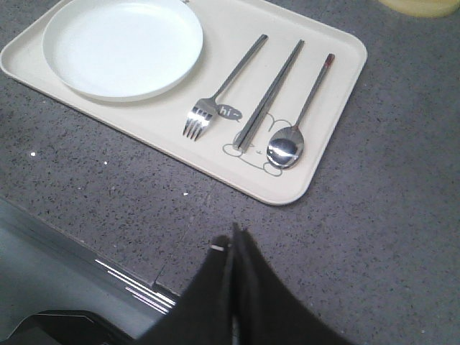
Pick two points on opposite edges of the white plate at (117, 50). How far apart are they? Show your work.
Actual span ≈ 17.9 cm
Edges: (43, 50), (200, 50)
Apparent span = 200 - 43 = 157 px
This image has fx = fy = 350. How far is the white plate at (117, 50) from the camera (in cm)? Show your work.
Depth = focal length × actual span / apparent span = 350 × 17.9 / 157 = 39.9 cm
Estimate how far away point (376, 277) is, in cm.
32.0
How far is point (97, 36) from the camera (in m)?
0.437
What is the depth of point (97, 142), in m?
0.369
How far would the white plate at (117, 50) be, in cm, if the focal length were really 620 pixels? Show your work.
Depth = focal length × actual span / apparent span = 620 × 17.9 / 157 = 70.7 cm
